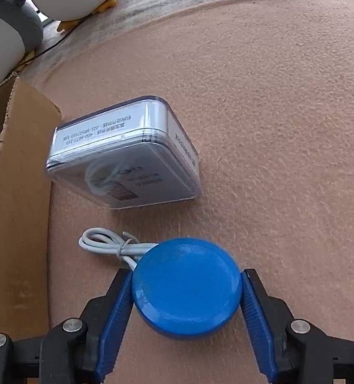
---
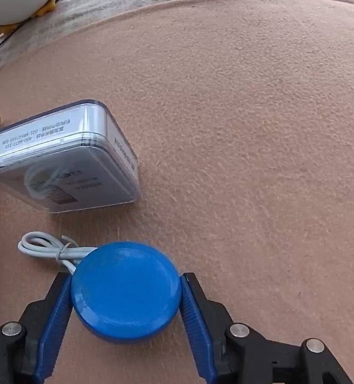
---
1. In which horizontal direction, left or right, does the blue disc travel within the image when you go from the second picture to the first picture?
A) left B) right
B)
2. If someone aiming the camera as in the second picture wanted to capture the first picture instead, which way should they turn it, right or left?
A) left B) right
A)
